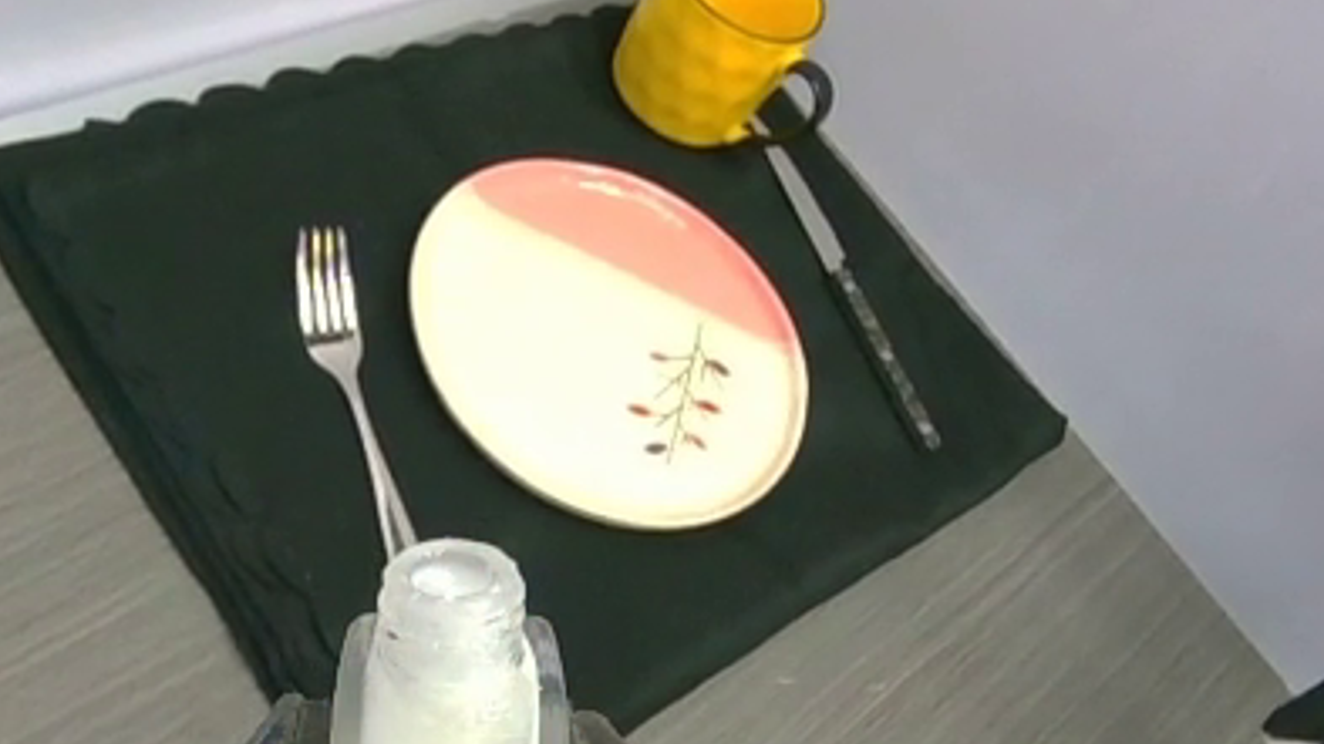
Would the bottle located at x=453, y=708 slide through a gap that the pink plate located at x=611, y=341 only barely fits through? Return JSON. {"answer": "yes"}
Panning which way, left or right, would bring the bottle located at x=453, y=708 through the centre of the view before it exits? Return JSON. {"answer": "left"}
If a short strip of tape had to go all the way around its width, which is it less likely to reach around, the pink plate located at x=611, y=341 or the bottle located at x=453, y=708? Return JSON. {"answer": "the pink plate"}
